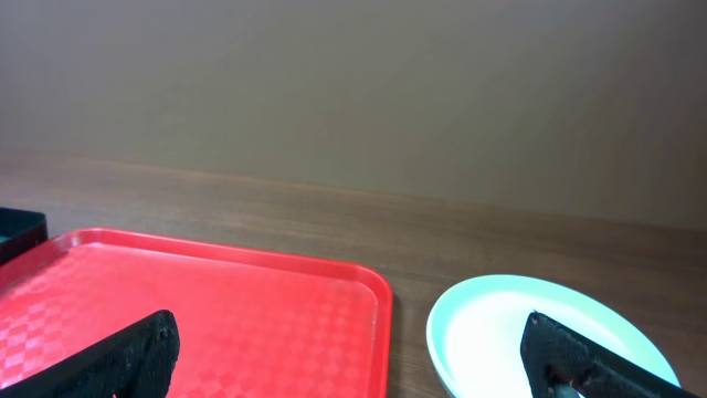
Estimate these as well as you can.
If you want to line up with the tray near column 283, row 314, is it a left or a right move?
Left.
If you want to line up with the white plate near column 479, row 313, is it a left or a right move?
Right.
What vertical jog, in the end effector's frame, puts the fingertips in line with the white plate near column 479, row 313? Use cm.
Down 18.4 cm.
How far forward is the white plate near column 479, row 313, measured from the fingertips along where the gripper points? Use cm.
20.8 cm.
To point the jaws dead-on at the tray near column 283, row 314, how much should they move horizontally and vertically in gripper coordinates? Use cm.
Left 6.7 cm / down 18.0 cm.
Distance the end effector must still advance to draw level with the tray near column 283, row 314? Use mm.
201 mm.
